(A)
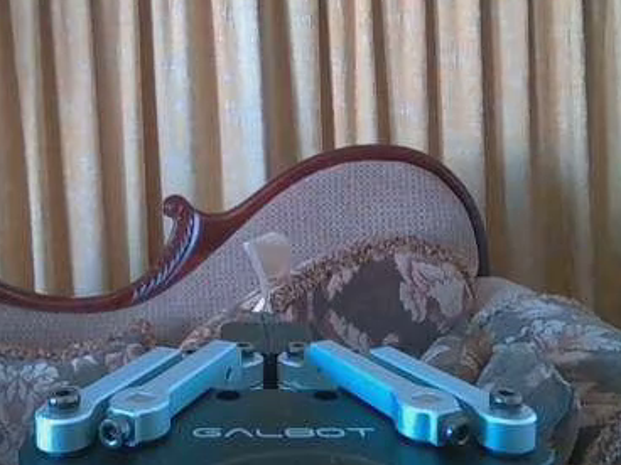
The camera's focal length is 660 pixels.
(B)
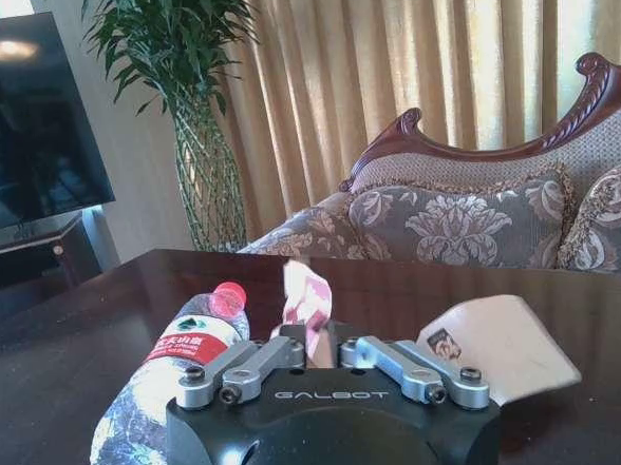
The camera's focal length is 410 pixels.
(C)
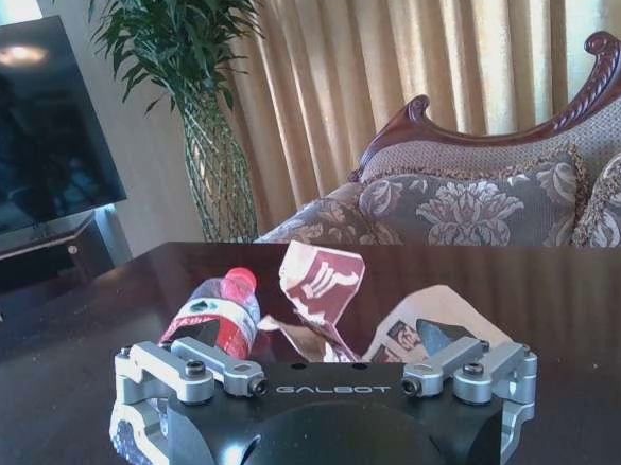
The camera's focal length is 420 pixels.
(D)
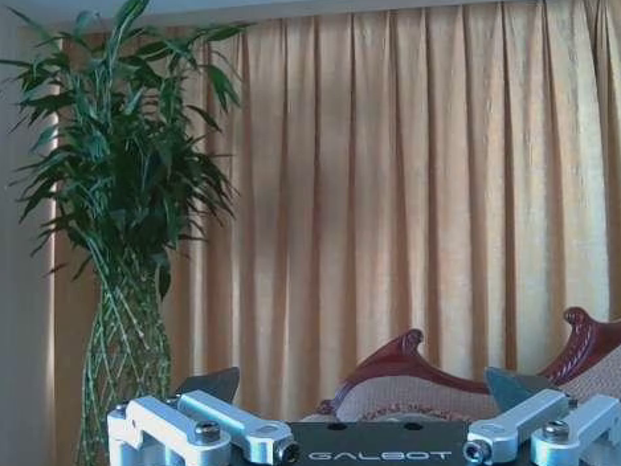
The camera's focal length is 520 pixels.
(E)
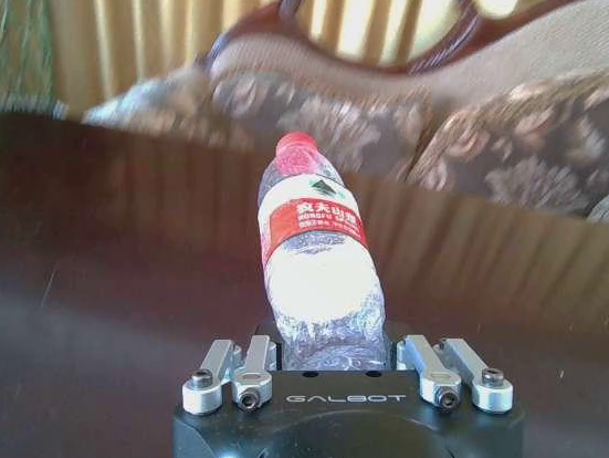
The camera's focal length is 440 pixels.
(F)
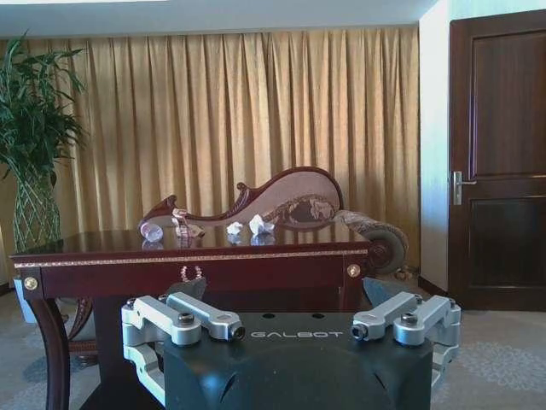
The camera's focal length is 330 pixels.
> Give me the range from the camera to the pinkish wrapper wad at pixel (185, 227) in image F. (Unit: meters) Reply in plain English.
Looks like 1.27 m.
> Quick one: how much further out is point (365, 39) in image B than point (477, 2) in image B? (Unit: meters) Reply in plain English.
0.30 m farther.
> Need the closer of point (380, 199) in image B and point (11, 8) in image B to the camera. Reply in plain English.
Point (380, 199) in image B is closer to the camera.
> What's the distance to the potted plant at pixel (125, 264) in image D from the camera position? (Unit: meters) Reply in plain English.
Estimated at 1.87 m.
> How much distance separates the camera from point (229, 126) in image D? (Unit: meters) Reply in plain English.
Approximately 2.58 m.
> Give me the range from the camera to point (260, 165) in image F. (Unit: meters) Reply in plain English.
Approximately 3.17 m.
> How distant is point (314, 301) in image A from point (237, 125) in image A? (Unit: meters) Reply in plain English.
Approximately 0.90 m.
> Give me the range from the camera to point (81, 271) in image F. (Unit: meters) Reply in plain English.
Maybe 1.10 m.
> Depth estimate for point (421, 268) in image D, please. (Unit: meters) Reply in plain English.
Looks like 2.36 m.
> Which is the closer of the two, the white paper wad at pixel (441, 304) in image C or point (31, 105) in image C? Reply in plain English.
The white paper wad at pixel (441, 304) in image C, by the look of it.
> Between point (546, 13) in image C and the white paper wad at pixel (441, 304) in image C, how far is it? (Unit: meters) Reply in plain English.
Looks like 1.89 m.
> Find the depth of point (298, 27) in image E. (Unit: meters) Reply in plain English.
Maybe 1.52 m.
